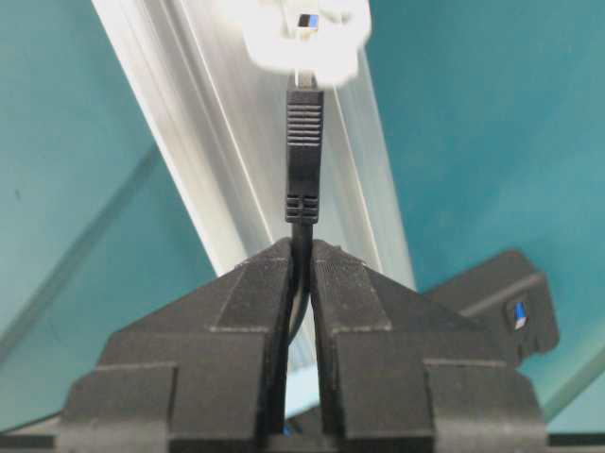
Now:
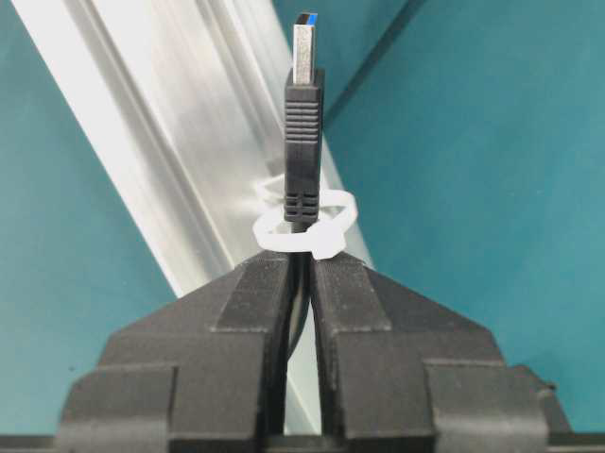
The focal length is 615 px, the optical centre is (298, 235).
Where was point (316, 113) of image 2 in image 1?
moved
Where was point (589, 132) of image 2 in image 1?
out of view
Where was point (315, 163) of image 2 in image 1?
moved
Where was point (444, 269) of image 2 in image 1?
[457, 132]
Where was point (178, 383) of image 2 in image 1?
on the gripper
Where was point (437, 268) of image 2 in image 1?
[448, 130]
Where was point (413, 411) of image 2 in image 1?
on the gripper
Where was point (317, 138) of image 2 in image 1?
moved
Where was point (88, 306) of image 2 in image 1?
[44, 124]
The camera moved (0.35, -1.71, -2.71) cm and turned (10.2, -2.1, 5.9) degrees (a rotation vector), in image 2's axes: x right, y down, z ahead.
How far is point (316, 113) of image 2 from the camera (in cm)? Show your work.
Match in image 1: it moved, so can't triangulate
Estimated depth ≈ 12.3 cm
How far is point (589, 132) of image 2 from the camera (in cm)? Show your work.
Match in image 1: out of view, so can't triangulate
Estimated depth ≈ 23.6 cm
